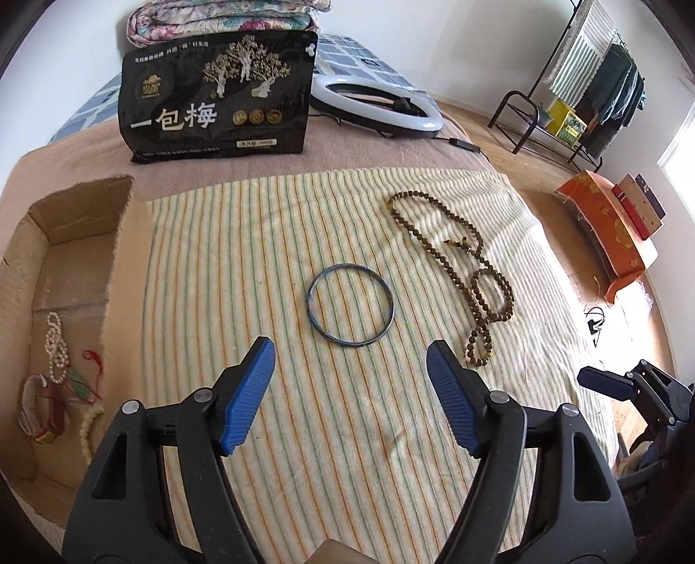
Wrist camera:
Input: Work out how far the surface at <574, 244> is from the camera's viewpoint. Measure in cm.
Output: 102.0 centimetres
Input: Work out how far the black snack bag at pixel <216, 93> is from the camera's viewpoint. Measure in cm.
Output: 21.7 centimetres
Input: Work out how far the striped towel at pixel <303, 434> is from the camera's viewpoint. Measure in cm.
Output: 15.1 centimetres
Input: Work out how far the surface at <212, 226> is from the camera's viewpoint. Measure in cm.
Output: 21.4 centimetres
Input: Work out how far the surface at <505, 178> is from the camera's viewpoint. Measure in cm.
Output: 38.8 centimetres
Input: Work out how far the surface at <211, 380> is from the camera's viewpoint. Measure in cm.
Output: 15.3 centimetres
